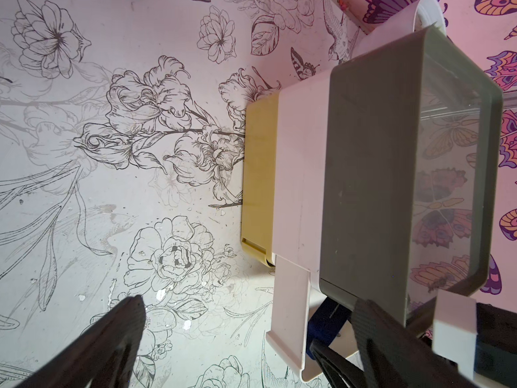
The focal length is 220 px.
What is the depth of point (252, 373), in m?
0.35
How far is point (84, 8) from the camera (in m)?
0.22
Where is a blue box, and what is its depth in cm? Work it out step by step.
Pixel: (325, 320)
Edge pixels: (310, 318), (334, 337)
Span in the image = √((334 - 310)² + (337 - 318)²) = 31 px
Real span ≈ 3.0 cm
Depth = focal length × real span / span in the image = 220 × 3.0 / 31 = 21.3 cm
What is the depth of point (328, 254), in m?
0.19
